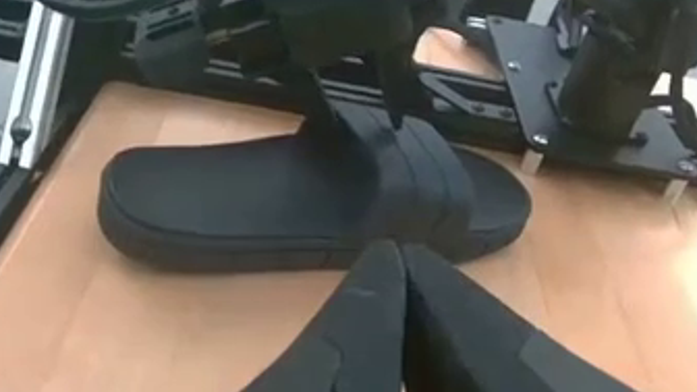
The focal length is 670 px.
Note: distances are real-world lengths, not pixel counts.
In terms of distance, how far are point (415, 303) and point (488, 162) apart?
0.333m

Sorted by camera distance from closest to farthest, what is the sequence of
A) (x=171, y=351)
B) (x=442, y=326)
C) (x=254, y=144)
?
1. (x=442, y=326)
2. (x=171, y=351)
3. (x=254, y=144)

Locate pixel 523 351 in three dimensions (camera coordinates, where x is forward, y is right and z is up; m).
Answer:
(0.070, 0.018, -0.016)

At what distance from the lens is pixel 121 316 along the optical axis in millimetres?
308

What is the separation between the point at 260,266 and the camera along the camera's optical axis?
1.106 feet

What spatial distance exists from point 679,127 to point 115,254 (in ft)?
1.290

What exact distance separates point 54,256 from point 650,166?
378 millimetres

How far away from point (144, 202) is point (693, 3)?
0.340 meters

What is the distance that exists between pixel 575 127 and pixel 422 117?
112mm

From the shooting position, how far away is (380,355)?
0.226 ft

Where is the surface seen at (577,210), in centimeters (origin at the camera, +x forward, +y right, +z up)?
(44.5, 15.0, -0.9)

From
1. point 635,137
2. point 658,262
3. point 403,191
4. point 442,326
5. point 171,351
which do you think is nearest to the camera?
point 442,326

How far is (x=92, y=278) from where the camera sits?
0.320m

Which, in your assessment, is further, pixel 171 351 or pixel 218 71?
pixel 218 71

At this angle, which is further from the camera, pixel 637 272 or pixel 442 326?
pixel 637 272

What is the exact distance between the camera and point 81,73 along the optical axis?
0.414m

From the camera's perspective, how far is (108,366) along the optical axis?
0.287 meters

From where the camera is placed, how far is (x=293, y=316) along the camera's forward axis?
32.8cm

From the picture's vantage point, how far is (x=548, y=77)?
0.527 metres

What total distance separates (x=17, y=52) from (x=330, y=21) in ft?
0.940

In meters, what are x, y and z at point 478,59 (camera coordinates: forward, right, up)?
(0.579, 0.111, 0.118)

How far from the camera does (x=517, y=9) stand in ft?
6.814

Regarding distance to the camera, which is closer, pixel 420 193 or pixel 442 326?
pixel 442 326
